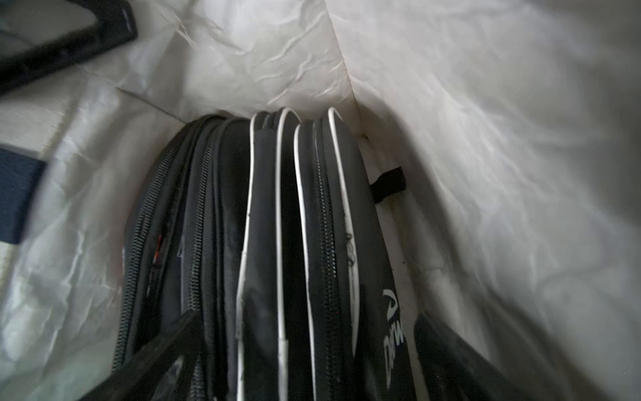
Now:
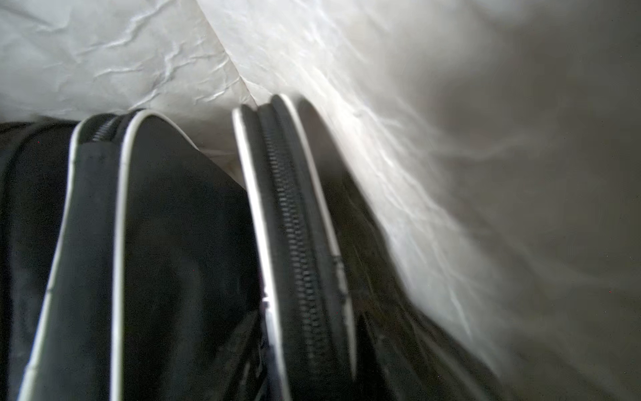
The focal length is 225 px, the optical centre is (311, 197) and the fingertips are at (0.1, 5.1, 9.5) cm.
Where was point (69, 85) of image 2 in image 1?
[239, 89]
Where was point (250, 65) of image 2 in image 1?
[361, 67]
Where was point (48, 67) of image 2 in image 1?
[232, 78]
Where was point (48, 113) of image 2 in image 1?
[221, 108]
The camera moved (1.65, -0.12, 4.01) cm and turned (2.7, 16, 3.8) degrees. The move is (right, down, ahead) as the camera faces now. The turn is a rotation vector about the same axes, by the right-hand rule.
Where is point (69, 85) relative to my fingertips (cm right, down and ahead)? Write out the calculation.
Same point in image 1: (239, 89)
Lens distortion: small
With the camera's turn undone = (239, 89) rotated by (-2.7, -16, -3.8) degrees = (155, 95)
Parallax in x = 155 - 69 = 86 px
Pixels from centre = 155 - 311 = -156 px
Depth = (focal length × move right - pixels from centre × move ahead) / parallax = (225 × 1.65 - (-156) × 4.01) / 86 = (371.25 - (-625.56)) / 86 = 996.81 / 86 = 11.6 cm
Right of the camera ≈ -12.5 cm
Down from the camera ≈ -5.4 cm
From the fingertips = (right, down, depth) - fingertips = (-12.5, -5.4, 11.6) - (0.1, 5.1, 9.5) = (-12.6, -10.5, 2.1) cm
Is that point where the fingertips would close? no
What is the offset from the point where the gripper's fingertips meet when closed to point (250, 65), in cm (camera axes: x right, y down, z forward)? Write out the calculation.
Same point in image 1: (361, 67)
Lens distortion: small
With the camera's turn undone = (361, 67) rotated by (-2.7, -16, -3.8) degrees = (289, 82)
Parallax in x = 289 - 250 = 39 px
Pixels from centre = 289 - 311 = -22 px
Depth = (focal length × move right - pixels from centre × move ahead) / parallax = (225 × 1.65 - (-22) × 4.01) / 39 = (371.25 - (-88.22)) / 39 = 459.47 / 39 = 11.8 cm
Right of the camera ≈ -3.2 cm
Down from the camera ≈ -6.4 cm
From the fingertips = (right, down, depth) - fingertips = (-3.2, -6.4, 11.8) - (0.1, 5.1, 9.5) = (-3.3, -11.5, 2.3) cm
Is that point where the fingertips would close? no
